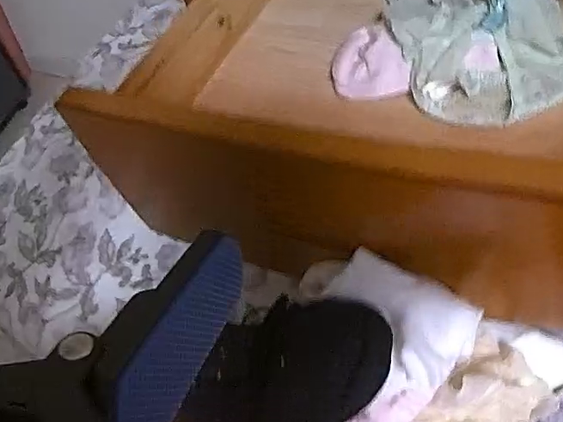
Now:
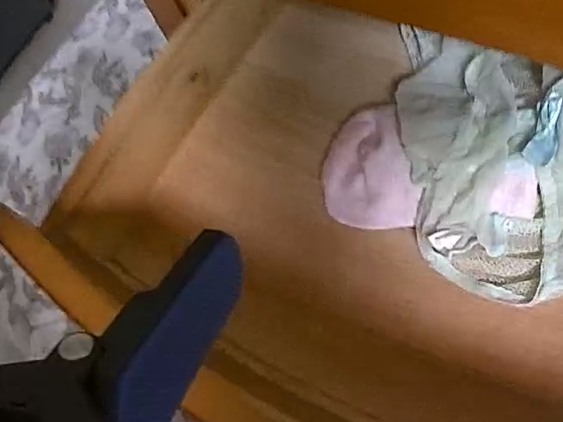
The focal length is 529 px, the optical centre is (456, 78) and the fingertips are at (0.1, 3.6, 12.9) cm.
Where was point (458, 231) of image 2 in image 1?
[443, 81]
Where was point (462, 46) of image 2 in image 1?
out of view
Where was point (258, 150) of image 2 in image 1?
[277, 68]
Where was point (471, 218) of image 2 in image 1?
[452, 71]
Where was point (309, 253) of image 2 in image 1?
[329, 121]
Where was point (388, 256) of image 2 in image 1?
[392, 112]
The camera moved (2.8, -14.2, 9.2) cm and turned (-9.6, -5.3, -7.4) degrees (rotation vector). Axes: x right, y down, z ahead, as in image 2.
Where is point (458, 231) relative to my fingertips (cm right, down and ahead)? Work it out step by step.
Same point in image 1: (443, 81)
Lens distortion: small
With the camera's turn undone = (443, 81) rotated by (9.6, 5.3, 7.4) degrees = (498, -7)
Parallax in y = -7 - 231 = -238 px
Pixels from centre = -7 - 78 = -85 px
Depth = (focal length · move down - pixels from centre · move ahead) / parallax = (529 · (-14.2) - (-85) · 9.2) / (-238) = (-7511.8 - (-782)) / (-238) = -6729.8 / (-238) = 28.3 cm
Right of the camera ≈ 0.1 cm
Down from the camera ≈ 8.4 cm
Offset = (right, down, depth) - fingertips = (0.1, 8.4, 28.3) - (0.1, 3.6, 12.9) = (0.0, 4.8, 15.4) cm
Between the fingers? no
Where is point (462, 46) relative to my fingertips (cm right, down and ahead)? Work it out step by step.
Same point in image 1: out of view, so can't triangulate
Estimated depth ≈ 34.7 cm
Right of the camera = (x - centre x) · depth / focal length = (462 - 456) · 34.7 / 529 = 0.4 cm
Down from the camera = (y - centre y) · depth / focal length = (46 - 78) · 34.7 / 529 = -2.1 cm
Offset = (right, down, depth) - fingertips = (0.4, -2.1, 34.7) - (0.1, 3.6, 12.9) = (0.3, -5.7, 21.8) cm
Between the fingers? no
